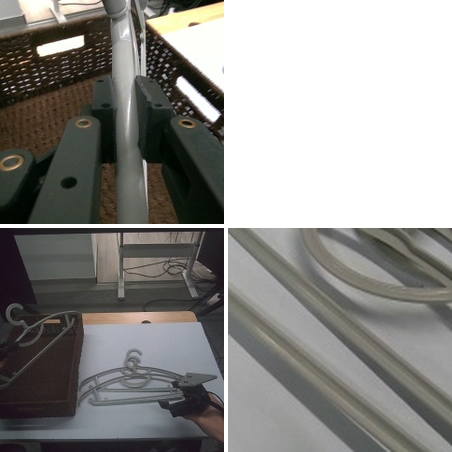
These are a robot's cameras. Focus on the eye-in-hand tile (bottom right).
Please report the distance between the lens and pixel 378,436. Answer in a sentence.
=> The z-distance from the camera to pixel 378,436 is 0.186m.
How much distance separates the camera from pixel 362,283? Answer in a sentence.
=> Along the camera's viewing axis, pixel 362,283 is 0.218m out.
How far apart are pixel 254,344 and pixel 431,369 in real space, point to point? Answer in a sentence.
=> Taking depth into account, pixel 254,344 and pixel 431,369 are 0.096m apart.
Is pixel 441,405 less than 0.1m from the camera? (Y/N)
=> N
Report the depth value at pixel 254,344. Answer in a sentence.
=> The image puts pixel 254,344 at a depth of 0.217m.
